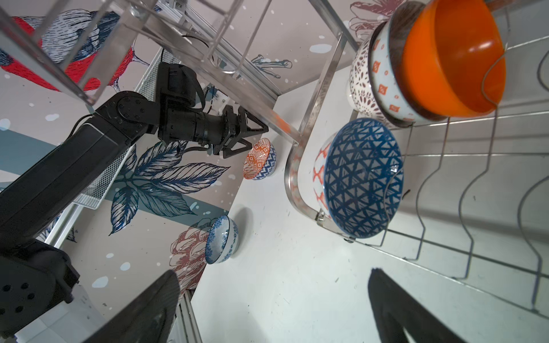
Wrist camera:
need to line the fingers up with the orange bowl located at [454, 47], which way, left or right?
Right, I think.
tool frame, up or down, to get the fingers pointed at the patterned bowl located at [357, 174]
It's down.
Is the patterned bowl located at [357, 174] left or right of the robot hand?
For the patterned bowl located at [357, 174], it's right.
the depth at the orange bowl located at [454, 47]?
Estimated at 197 millimetres.
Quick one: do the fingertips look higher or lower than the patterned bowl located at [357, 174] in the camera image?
In the camera image, the fingertips appear lower than the patterned bowl located at [357, 174].
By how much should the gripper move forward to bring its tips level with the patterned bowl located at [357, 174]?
Roughly 157 millimetres.
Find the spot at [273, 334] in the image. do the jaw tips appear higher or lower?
The jaw tips are higher in the image.
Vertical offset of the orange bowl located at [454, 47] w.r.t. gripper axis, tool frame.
Looks like 103 millimetres up.
